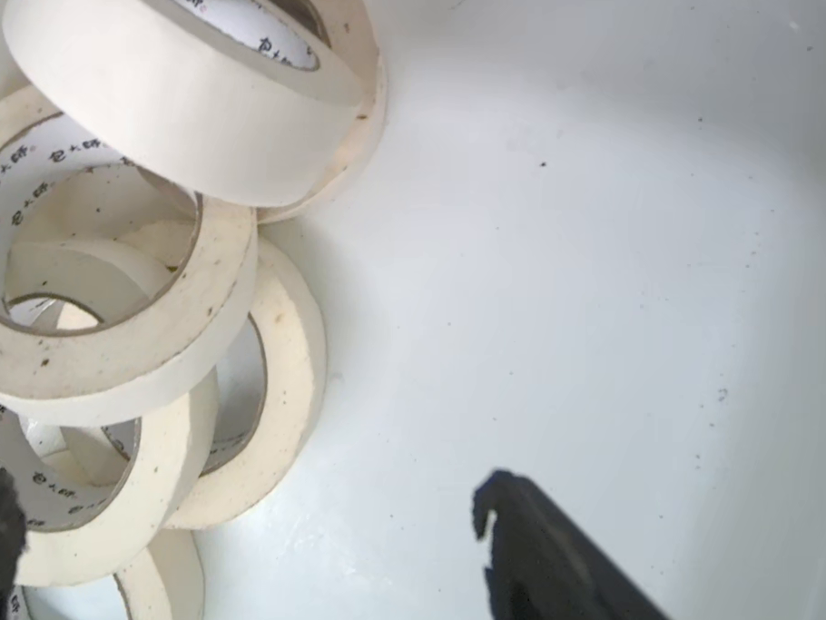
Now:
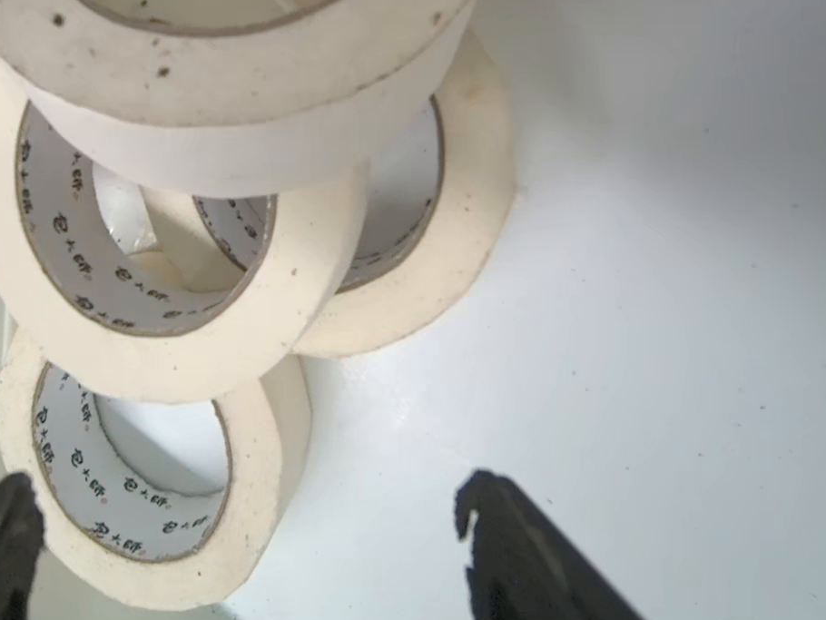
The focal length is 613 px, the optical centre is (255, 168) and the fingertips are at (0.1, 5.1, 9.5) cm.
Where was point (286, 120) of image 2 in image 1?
[120, 386]
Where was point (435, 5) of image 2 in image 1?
[208, 303]
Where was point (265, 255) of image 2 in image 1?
[136, 457]
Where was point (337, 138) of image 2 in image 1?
[159, 389]
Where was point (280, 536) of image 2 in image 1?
out of view
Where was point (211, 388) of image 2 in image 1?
[103, 566]
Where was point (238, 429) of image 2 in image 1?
[136, 599]
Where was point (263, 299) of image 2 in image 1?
[136, 492]
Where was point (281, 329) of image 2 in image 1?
[151, 514]
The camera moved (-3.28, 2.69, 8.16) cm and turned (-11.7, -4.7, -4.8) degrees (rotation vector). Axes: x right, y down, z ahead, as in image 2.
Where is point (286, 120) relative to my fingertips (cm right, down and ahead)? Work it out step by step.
Same point in image 1: (120, 386)
Lens distortion: small, but non-square pixels can throw off triangulation
Depth by eye ≈ 10.7 cm
Right of the camera = (x - centre x) · depth / focal length = (286 - 255) · 10.7 / 613 = 0.5 cm
Down from the camera = (y - centre y) · depth / focal length = (120 - 168) · 10.7 / 613 = -0.8 cm
Offset = (right, down, depth) - fingertips = (0.5, -0.8, 10.7) - (0.1, 5.1, 9.5) = (0.4, -5.9, 1.2) cm
Between the fingers? no
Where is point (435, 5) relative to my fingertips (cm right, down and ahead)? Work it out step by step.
Same point in image 1: (208, 303)
Lens distortion: small
Without the rotation = (208, 303) rotated by (11.7, 4.7, 4.8) degrees = (253, 173)
Disparity in x = 253 - 435 = -182 px
Pixels from centre = 253 - 255 = -2 px
Depth = (focal length · move right - pixels from centre · move ahead) / disparity = (613 · (-3.28) - (-2) · 8.16) / (-182) = (-2010.64 - (-16.32)) / (-182) = -1994.32 / (-182) = 11.0 cm
Right of the camera ≈ 3.2 cm
Down from the camera ≈ -2.7 cm
Offset = (right, down, depth) - fingertips = (3.2, -2.7, 11.0) - (0.1, 5.1, 9.5) = (3.1, -7.8, 1.5) cm
Between the fingers? no
